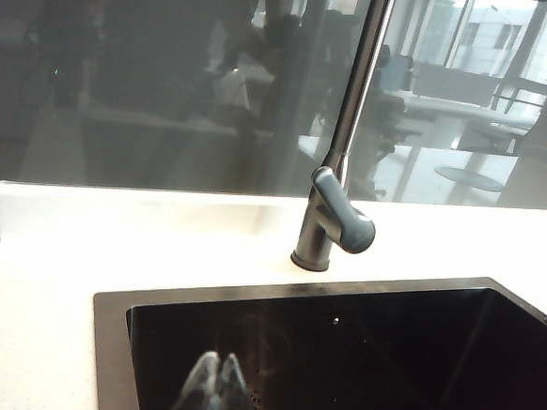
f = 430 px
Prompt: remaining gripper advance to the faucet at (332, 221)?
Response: Something like 309 mm.

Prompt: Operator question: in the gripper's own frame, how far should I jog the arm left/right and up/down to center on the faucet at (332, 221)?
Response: The gripper should go 79 mm right and 151 mm down.

